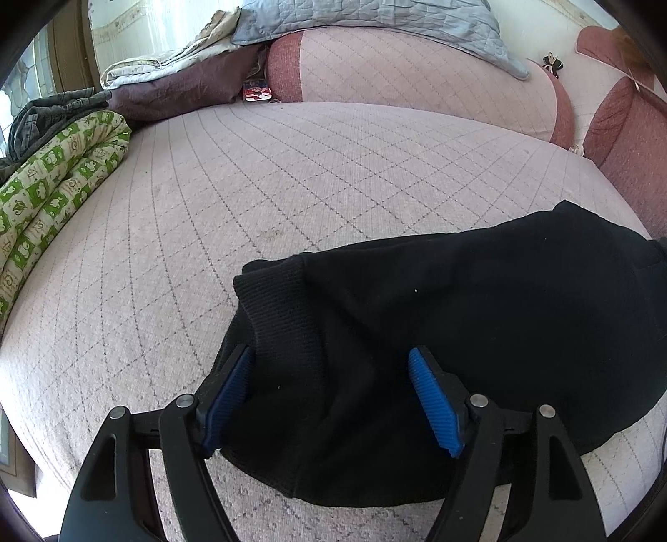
- I'd like the distance from the camera to the spot at pixel <345, 61>. Reply in plain English.
- Somewhere near 39.4 centimetres.
- Depth reading at the spot at pixel <437, 405>? Reply in plain English.
- That's 7.8 centimetres.
- Has the spot at pixel <452, 214> got more than 48 centimetres of space between it and the camera?
- no
